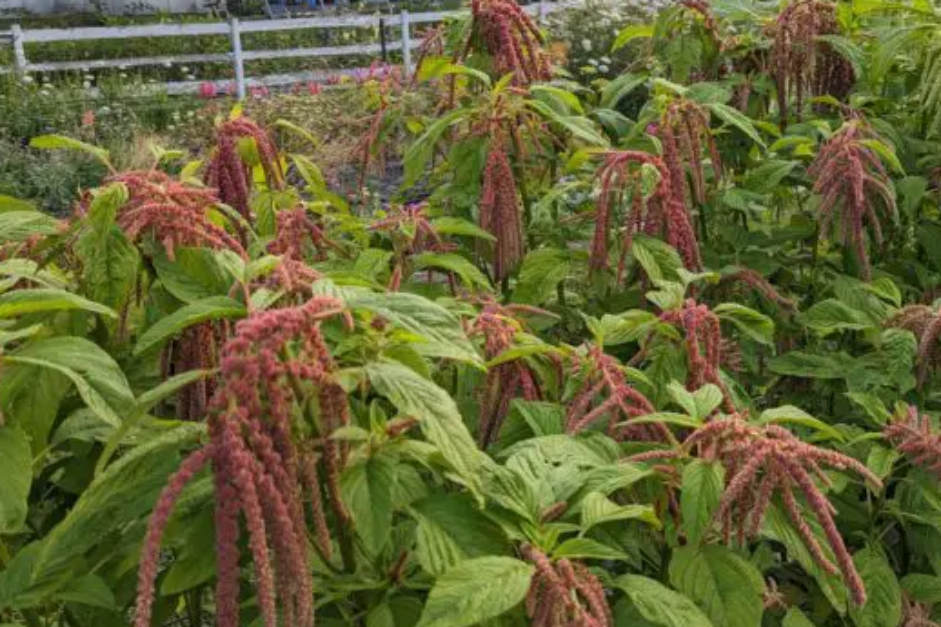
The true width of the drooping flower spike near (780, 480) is 0.15 metres.
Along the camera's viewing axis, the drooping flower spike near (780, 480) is 1.38 metres out.
